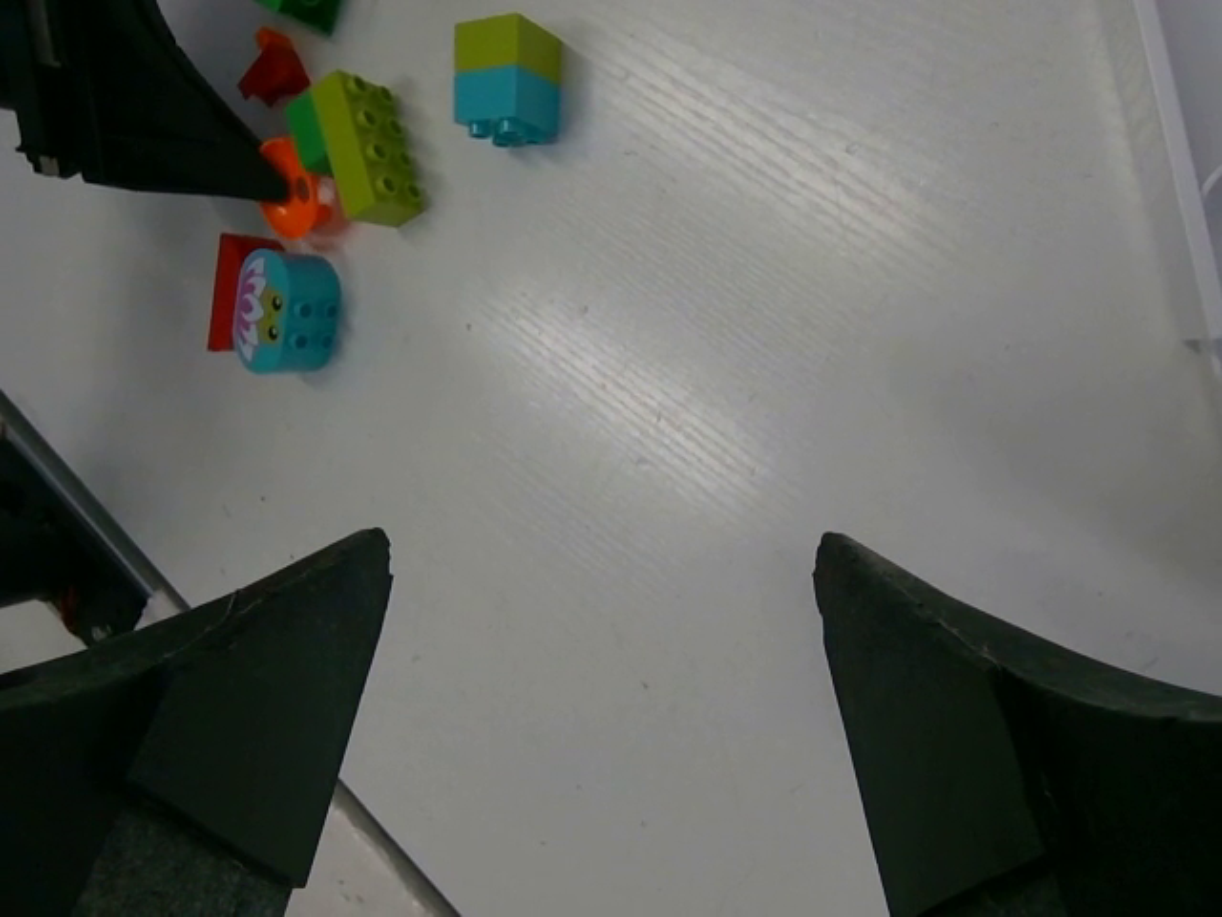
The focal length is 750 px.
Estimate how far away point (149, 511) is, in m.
0.499
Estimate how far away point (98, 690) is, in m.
0.071
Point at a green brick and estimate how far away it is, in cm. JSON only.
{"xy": [506, 39], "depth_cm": 28.9}
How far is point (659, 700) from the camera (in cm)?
33.2
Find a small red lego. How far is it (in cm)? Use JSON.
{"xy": [277, 77], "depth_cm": 37.4}
